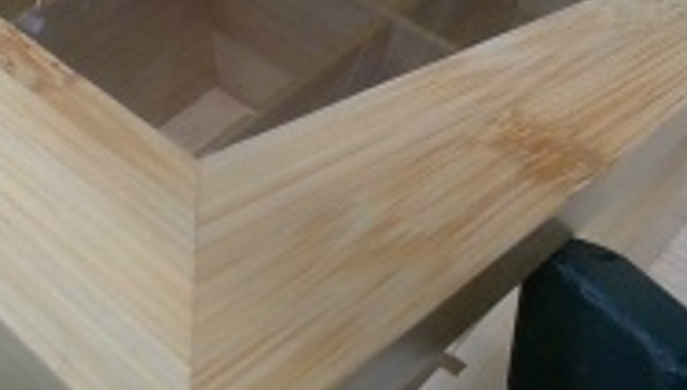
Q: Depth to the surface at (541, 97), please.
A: Maybe 11.3 centimetres.
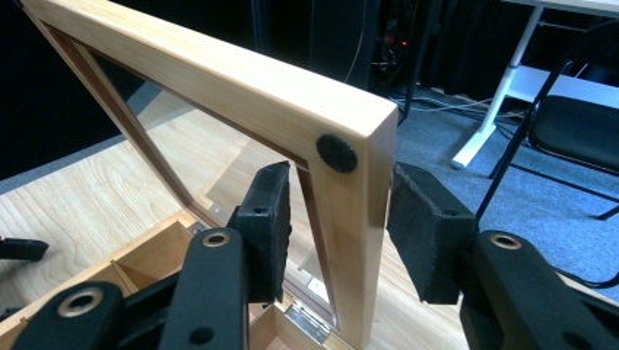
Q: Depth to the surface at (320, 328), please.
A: Maybe 24.9 centimetres.
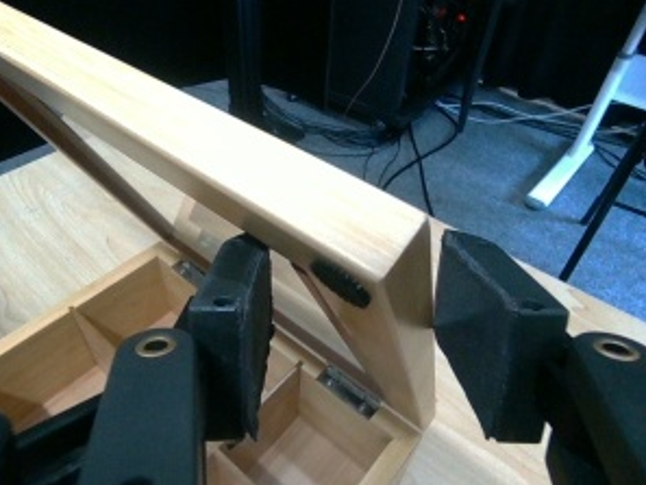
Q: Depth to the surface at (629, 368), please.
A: Maybe 6.4 centimetres.
